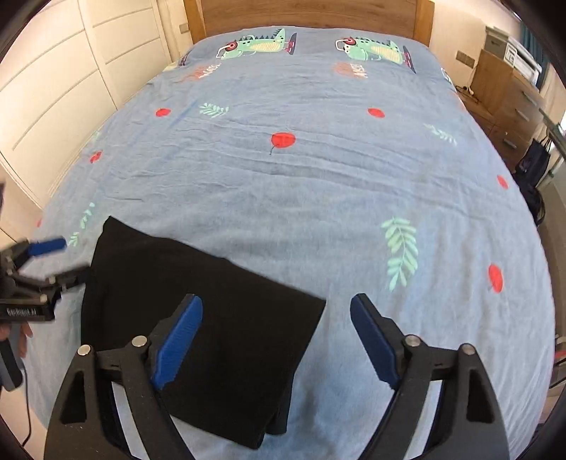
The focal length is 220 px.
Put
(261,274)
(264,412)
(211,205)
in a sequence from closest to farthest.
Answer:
(264,412)
(261,274)
(211,205)

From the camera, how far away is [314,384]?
158 millimetres

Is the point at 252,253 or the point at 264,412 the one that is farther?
the point at 252,253

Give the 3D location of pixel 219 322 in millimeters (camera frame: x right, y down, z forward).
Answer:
(-54, 74, 175)

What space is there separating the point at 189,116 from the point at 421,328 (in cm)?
53.1

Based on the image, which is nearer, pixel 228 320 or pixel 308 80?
pixel 228 320

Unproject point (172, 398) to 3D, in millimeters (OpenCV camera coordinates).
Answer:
(-102, 152, 141)

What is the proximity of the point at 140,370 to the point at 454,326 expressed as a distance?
271 millimetres

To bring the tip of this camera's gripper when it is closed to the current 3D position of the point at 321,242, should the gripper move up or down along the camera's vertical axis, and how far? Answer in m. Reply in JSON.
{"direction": "up", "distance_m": 0.032}

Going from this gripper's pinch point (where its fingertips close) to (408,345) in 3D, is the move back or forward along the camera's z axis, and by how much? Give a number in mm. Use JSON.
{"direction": "back", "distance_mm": 63}

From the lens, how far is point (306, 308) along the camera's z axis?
17.9 cm

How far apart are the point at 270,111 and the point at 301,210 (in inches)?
9.66

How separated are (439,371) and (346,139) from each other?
0.333 m

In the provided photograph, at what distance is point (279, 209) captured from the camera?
246 mm

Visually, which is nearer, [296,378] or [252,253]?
[296,378]

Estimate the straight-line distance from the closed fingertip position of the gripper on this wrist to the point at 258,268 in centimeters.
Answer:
8.8

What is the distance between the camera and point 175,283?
193 mm

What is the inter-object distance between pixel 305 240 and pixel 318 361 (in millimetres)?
122

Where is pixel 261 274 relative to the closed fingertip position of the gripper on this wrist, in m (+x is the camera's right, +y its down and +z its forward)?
(-0.020, -0.001, 0.081)

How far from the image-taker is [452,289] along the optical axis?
0.184 meters

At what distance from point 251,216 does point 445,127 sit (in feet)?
1.651

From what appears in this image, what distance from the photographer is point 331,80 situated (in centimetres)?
44.5

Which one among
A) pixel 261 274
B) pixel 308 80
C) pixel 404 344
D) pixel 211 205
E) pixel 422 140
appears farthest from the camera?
pixel 308 80

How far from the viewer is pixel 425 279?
19.4 cm

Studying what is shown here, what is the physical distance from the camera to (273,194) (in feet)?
0.845

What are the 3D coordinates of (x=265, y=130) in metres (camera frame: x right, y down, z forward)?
(-0.026, -0.181, 0.327)

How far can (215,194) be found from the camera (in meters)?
0.264
